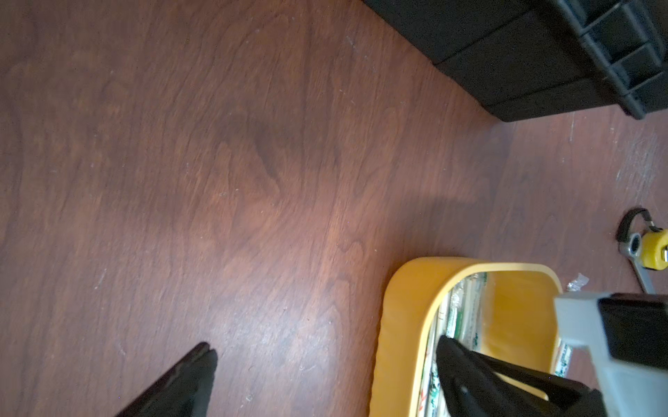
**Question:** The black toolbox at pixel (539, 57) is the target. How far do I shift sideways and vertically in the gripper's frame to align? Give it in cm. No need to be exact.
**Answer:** 14 centimetres right, 10 centimetres up

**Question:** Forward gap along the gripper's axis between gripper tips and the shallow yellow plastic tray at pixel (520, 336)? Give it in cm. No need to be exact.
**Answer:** 10 centimetres

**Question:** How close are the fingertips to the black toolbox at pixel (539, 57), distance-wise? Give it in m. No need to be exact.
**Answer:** 0.21 metres

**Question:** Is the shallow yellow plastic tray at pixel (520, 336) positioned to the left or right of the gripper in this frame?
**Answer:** right

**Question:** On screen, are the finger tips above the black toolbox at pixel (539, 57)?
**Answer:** no

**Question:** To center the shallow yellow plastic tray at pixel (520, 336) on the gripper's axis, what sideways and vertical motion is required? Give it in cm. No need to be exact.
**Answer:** 19 centimetres right, 13 centimetres down

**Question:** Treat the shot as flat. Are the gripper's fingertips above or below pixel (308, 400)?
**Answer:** above

